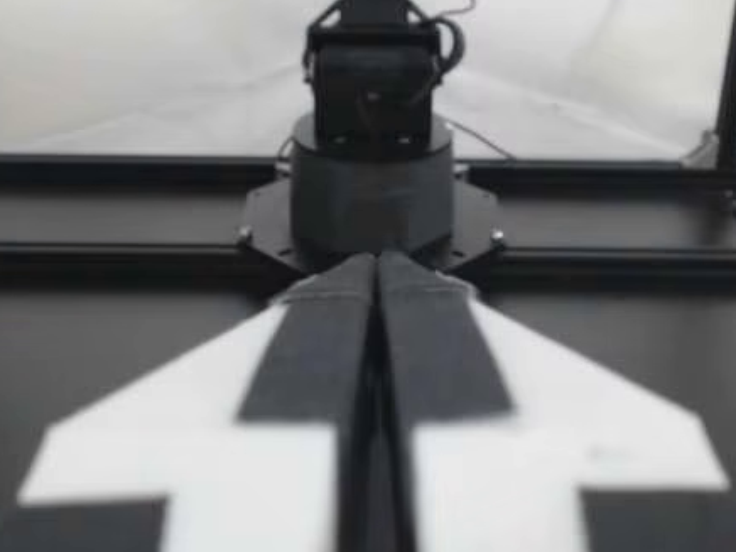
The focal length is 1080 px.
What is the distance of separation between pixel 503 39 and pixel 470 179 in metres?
0.13

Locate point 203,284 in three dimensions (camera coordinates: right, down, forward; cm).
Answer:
(-11.2, 0.6, 73.6)

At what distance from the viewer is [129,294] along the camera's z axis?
28.50 inches

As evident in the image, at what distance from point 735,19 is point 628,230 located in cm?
20.4

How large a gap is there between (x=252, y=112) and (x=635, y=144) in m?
0.33

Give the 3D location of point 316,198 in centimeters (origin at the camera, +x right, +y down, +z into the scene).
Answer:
(-3.4, -5.1, 71.0)

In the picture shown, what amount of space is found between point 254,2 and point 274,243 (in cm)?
23.7

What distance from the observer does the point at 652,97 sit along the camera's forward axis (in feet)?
2.95

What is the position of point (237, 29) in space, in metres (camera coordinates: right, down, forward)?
(-0.106, -0.201, 0.871)

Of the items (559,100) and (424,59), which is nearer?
(424,59)

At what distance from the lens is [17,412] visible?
616 millimetres

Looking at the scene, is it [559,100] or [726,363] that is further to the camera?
[559,100]

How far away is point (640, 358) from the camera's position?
0.66m

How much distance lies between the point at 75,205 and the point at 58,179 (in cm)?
4.2

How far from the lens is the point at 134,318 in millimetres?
700

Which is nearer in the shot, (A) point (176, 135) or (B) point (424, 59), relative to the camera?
(B) point (424, 59)

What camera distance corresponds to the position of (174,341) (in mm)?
676

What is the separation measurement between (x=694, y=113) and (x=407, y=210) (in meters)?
0.33

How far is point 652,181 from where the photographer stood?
33.49 inches

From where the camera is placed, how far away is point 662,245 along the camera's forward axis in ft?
2.53

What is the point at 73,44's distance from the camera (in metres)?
0.86
